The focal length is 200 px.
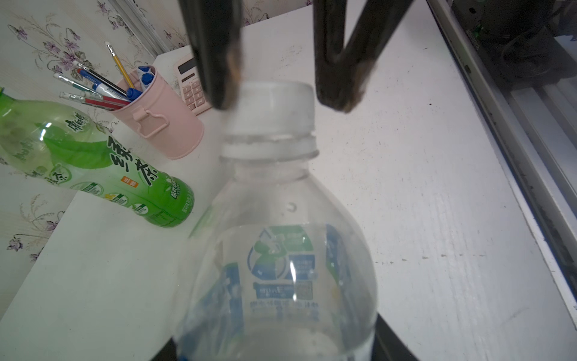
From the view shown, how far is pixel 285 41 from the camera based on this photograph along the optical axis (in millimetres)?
448

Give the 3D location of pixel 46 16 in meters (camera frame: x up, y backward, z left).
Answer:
(0.324, -0.431, 0.509)

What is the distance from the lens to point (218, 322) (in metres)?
0.086

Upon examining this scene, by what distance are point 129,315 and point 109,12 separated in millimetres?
706

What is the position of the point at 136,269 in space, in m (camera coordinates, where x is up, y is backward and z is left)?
(-0.122, -0.287, 0.211)

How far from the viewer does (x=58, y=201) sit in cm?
41.7

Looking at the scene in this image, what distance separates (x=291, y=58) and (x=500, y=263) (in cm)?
42.0

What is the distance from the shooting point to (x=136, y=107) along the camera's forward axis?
280 millimetres

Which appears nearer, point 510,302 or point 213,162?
point 510,302

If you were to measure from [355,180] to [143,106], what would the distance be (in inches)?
12.03

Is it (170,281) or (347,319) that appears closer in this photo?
(347,319)

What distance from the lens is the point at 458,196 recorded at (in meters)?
0.214

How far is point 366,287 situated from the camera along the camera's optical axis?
19.7 cm

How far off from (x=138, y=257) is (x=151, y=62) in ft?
2.039

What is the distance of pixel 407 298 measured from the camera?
187 millimetres

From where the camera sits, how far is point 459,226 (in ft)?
0.659

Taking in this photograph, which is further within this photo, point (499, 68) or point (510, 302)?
point (499, 68)
